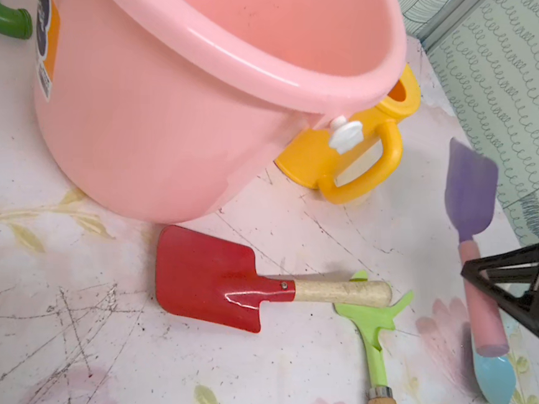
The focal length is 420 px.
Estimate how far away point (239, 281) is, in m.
0.334
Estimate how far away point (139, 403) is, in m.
0.263
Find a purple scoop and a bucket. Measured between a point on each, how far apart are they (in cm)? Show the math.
Purple scoop: pixel (469, 221), depth: about 42.2 cm
Bucket: pixel (221, 32), depth: about 15.5 cm
Gap across the image: about 24.3 cm
Depth gap = 42.2 - 15.5 = 26.7 cm
Straight-line distance = sqrt(gap across the image^2 + depth gap^2) = sqrt(24.3^2 + 26.7^2) = 36.1 cm
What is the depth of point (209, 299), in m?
0.312
